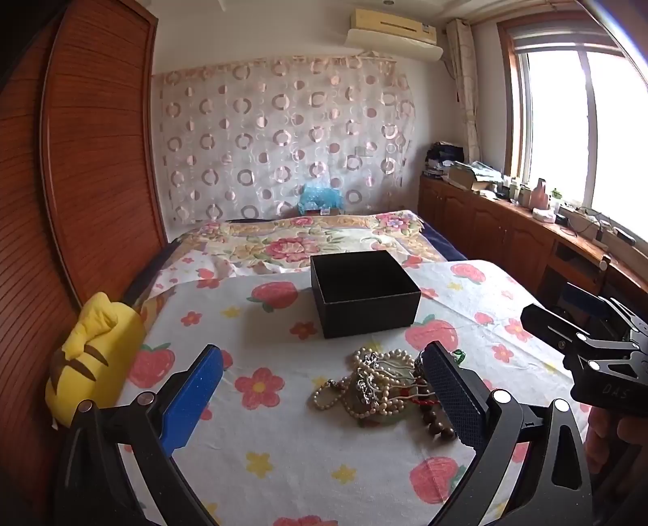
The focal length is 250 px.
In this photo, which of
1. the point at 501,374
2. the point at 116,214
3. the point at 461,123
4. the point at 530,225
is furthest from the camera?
the point at 461,123

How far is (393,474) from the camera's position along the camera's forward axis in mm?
159

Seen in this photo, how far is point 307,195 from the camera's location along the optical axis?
2116 millimetres

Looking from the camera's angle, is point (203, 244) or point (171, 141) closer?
point (203, 244)

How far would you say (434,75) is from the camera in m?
1.653

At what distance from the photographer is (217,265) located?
1.008m

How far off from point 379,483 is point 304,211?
79.25 inches

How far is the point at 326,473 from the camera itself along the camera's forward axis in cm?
16.5

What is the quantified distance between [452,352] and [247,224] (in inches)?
55.09

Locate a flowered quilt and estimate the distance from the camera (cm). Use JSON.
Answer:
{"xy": [308, 238], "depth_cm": 132.1}

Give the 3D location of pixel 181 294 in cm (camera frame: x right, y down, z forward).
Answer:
(-25.7, 3.4, 39.8)

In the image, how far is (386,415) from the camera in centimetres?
21.1

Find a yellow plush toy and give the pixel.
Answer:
(96, 356)

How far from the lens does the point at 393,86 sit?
66.67 inches

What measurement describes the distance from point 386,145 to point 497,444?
232.7cm

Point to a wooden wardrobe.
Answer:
(82,162)

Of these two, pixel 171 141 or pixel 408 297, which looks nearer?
pixel 408 297

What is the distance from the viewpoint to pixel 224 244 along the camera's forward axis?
123.4 centimetres

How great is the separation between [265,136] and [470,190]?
5.513 ft

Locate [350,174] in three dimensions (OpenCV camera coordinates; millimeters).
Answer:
(235, -898, 2096)
